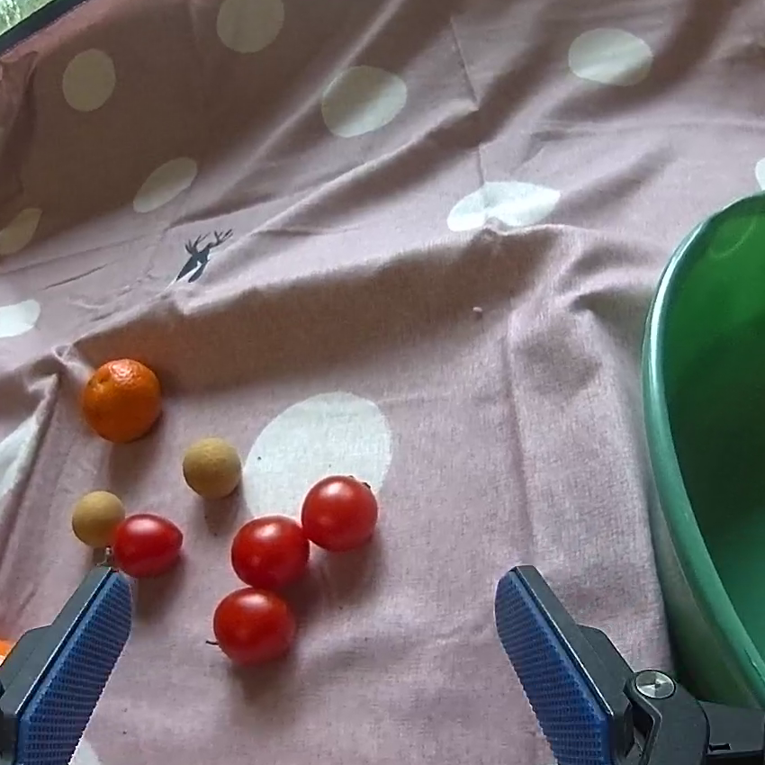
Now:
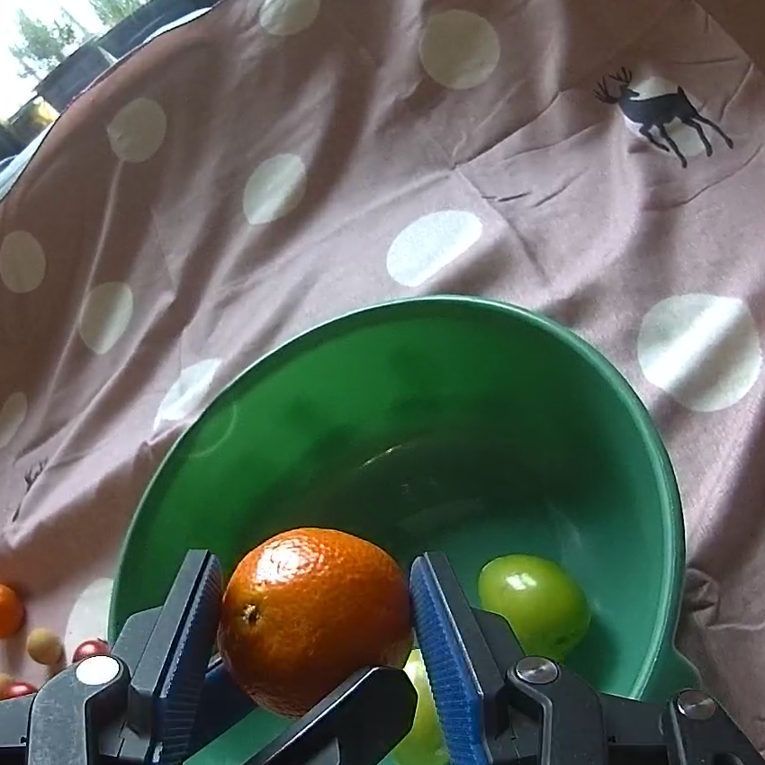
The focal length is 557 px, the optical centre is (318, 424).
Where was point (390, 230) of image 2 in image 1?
[749, 151]
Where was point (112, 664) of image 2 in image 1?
on the gripper
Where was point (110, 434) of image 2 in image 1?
[364, 219]
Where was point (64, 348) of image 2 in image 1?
[286, 120]
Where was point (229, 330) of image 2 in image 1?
[555, 165]
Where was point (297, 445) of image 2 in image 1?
[754, 305]
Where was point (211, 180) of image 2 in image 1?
[534, 19]
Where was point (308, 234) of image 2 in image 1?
[648, 114]
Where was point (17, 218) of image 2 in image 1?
out of view
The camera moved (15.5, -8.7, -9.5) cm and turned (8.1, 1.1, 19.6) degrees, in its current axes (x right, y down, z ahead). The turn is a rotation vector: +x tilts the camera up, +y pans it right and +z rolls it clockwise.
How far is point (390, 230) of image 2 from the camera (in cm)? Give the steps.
Match in image 1: (749, 151)
Lens distortion: too large to triangulate
Depth by eye ≈ 37.4 cm
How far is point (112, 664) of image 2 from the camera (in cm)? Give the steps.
Match in image 1: it moves with the camera, so can't triangulate
Depth by eye ≈ 7.8 cm
